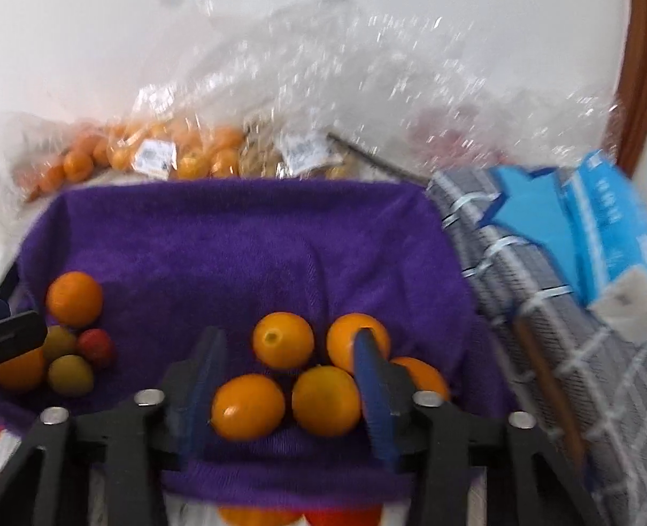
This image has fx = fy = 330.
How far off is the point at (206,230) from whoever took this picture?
9.8 inches
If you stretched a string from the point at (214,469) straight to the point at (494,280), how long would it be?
7.3 inches
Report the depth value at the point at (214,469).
4.3 inches
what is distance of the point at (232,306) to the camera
8.0 inches
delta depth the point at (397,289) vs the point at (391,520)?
3.6 inches
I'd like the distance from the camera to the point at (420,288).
8.0 inches
